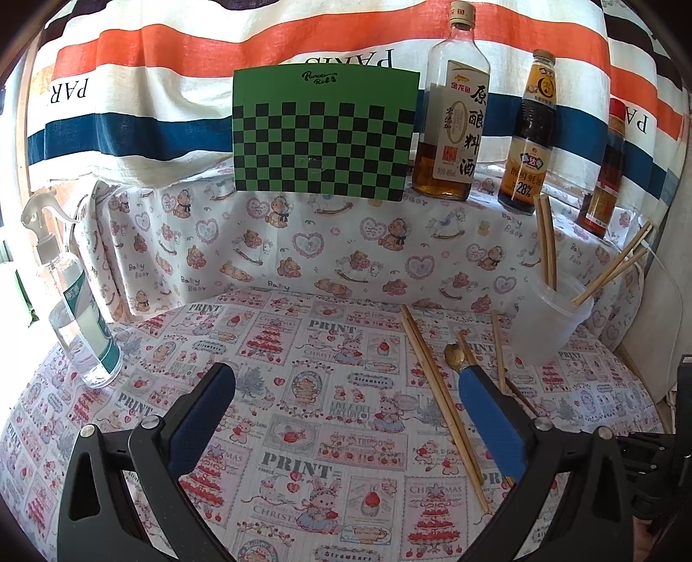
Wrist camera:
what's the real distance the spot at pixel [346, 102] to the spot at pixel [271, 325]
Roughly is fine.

247 millimeters

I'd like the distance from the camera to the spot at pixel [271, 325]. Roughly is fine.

298 millimeters

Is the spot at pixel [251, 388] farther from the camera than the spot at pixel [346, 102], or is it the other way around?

the spot at pixel [251, 388]

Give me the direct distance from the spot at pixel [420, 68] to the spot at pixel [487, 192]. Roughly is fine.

208 millimeters

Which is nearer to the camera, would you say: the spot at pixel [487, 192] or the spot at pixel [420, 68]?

the spot at pixel [420, 68]

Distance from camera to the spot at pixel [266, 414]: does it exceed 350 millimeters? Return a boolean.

false

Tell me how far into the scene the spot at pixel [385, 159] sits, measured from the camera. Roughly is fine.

224 millimeters

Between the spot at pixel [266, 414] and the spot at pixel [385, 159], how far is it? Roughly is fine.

253 millimeters

